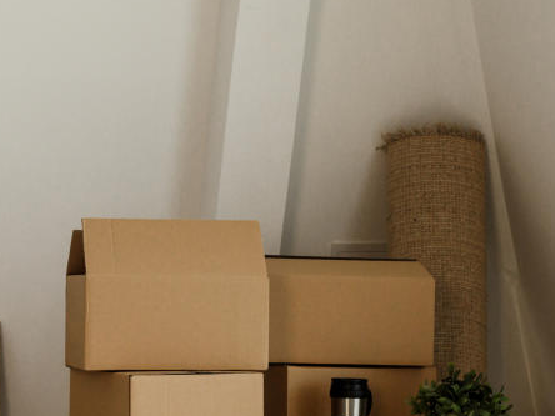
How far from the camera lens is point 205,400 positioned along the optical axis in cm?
331

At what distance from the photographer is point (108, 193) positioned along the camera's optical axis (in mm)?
4223

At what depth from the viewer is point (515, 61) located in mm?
4071

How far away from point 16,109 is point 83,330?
3.08ft

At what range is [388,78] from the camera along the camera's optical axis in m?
4.30

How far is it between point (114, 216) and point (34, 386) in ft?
1.84

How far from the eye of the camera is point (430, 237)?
418cm

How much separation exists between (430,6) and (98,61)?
975mm

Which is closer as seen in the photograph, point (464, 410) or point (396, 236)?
point (464, 410)

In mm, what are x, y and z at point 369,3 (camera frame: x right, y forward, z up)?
(265, 4194, 590)

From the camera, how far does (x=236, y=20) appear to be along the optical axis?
157 inches

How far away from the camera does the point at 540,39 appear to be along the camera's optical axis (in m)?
3.89

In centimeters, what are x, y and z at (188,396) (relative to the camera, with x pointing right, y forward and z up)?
(-20, 329, -43)

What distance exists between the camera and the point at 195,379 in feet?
10.8

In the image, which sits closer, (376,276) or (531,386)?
(376,276)

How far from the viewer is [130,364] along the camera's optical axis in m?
3.32

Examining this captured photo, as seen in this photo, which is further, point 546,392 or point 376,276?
point 546,392

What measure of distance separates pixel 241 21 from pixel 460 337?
111 centimetres

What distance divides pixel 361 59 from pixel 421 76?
7.7 inches

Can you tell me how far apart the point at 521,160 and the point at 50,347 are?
1.50m

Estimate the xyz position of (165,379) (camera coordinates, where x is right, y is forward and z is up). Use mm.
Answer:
(-253, 3267, -388)
